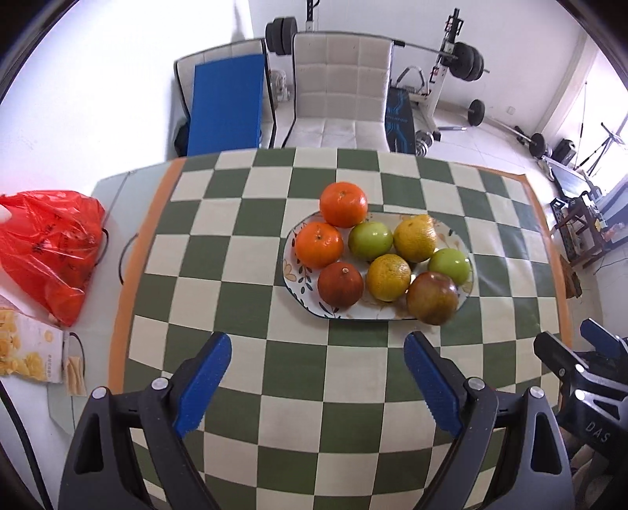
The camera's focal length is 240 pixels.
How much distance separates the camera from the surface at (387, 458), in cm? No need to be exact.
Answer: The surface at (387, 458) sits about 23 cm away.
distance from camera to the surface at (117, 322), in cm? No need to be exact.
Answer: 30 cm or so.
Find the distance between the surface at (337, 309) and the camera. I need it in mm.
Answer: 297 mm from the camera.
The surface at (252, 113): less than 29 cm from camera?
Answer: no
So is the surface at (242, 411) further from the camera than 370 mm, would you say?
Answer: no
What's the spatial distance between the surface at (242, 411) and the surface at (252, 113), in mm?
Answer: Close to 894 mm.
